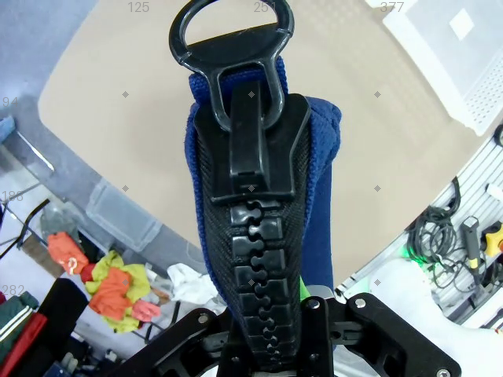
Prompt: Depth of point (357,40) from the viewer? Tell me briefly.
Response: The camera is 32.5 centimeters from point (357,40).

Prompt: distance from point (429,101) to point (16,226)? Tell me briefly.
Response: Around 214.3 centimeters, point to point.

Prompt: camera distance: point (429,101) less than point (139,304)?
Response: yes

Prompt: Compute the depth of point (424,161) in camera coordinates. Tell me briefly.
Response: Looks like 40.1 centimeters.

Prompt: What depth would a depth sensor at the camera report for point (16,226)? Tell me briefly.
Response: Estimated at 141.5 centimeters.

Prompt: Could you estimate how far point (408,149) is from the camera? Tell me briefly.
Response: Its depth is about 39.2 centimeters.

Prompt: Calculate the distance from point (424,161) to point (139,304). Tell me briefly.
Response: They're about 151.3 centimeters apart.

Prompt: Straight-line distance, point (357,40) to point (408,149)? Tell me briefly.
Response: Roughly 18.2 centimeters in a straight line.

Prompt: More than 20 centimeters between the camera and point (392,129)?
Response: yes

